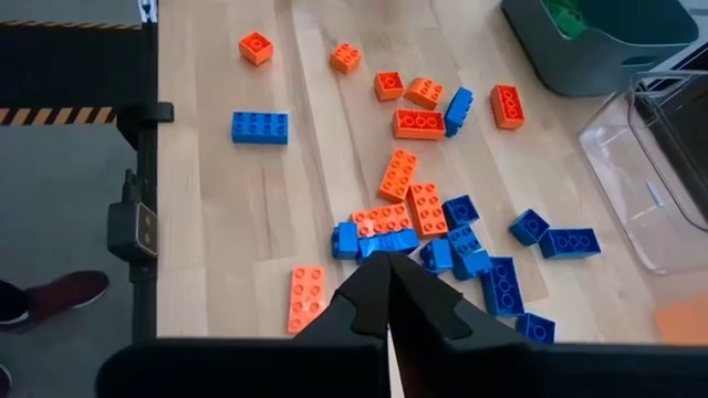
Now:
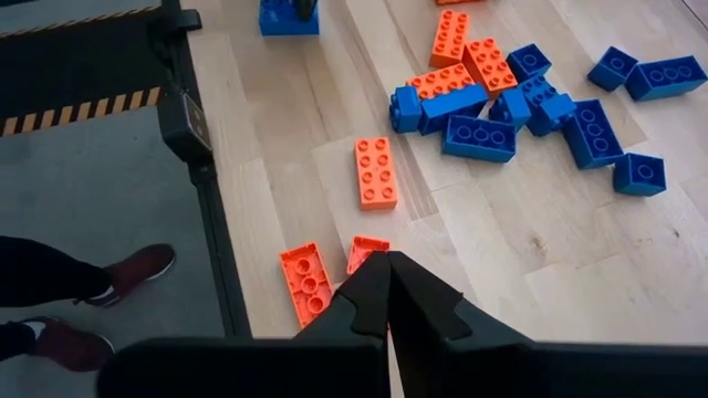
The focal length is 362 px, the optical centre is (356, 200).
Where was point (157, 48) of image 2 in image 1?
[126, 131]
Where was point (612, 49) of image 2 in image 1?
[530, 211]
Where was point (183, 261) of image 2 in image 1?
[115, 292]
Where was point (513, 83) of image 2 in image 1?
[444, 230]
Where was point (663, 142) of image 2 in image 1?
[561, 301]
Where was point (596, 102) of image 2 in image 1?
[510, 259]
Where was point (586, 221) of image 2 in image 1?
hidden
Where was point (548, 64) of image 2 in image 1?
[476, 217]
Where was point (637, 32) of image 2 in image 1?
[556, 193]
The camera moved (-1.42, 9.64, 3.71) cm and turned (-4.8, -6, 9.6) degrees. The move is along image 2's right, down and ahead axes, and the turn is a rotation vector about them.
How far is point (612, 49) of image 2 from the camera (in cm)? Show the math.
In image 1: (530, 211)
Lens distortion: small
Corrected for the turn = (530, 211) rotated by (4.8, 6, -9.6) degrees = (577, 146)
Parallax in y = 146 - 49 = 97 px
Pixels from centre = 146 - 200 = -54 px
Depth = (focal length · move down - pixels from centre · move ahead) / parallax = (362 · 9.64 - (-54) · 3.71) / 97 = (3489.68 - (-200.34)) / 97 = 3690.02 / 97 = 38.0 cm
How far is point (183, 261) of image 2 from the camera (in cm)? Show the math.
In image 1: (115, 292)
Lens distortion: small
Corrected for the turn = (115, 292) rotated by (4.8, 6, -9.6) degrees = (185, 289)
Parallax in y = 289 - 261 = 28 px
Pixels from centre = 289 - 200 = 89 px
Depth = (focal length · move down - pixels from centre · move ahead) / parallax = (362 · 9.64 - 89 · 3.71) / 28 = (3489.68 - 330.19) / 28 = 3159.49 / 28 = 112.8 cm
